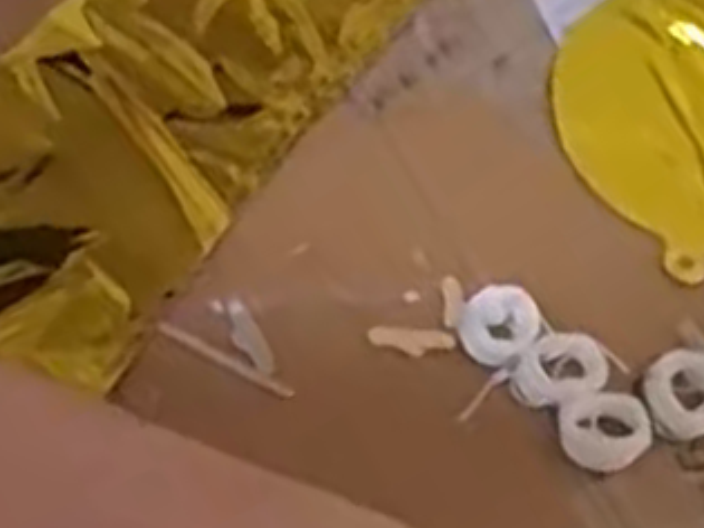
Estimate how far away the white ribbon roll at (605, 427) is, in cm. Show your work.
Endpoints: (557, 432), (654, 432)
Actual span ≈ 3.0 cm
Apparent span = 654 − 557 = 97 px
Focal length ≈ 1490 px
Distance = focal length × actual span / apparent span = 1490 × 3.0 / 97 = 46.1 cm
